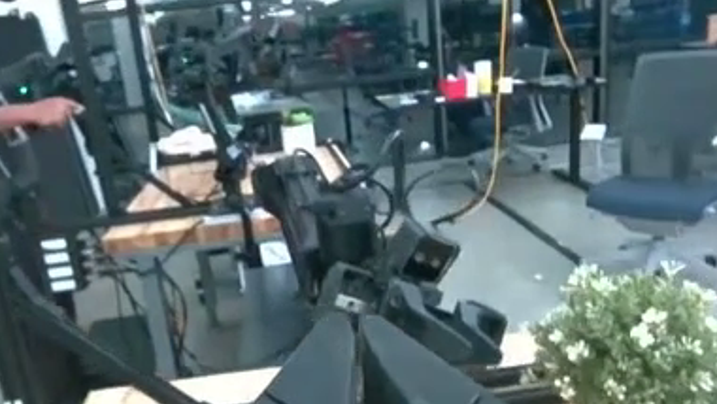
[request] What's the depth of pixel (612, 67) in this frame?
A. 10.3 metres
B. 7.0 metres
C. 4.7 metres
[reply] C.
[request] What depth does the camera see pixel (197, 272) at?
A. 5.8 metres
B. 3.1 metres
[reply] B.
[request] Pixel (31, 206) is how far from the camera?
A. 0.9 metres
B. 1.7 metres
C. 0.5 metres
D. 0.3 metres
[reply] B.
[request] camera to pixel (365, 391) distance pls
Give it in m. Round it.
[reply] 0.1 metres.
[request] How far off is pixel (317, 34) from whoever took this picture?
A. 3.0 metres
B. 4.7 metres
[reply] B.
